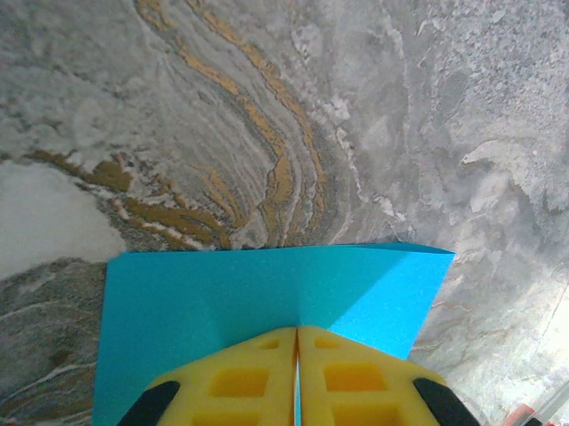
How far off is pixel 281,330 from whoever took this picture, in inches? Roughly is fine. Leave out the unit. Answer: 3
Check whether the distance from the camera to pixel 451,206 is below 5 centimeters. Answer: no
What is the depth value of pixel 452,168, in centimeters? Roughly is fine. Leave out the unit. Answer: 11
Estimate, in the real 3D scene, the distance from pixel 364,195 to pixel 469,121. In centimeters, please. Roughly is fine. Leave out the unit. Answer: 4
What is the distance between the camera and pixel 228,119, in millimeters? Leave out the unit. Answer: 60
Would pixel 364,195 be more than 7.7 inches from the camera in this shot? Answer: no
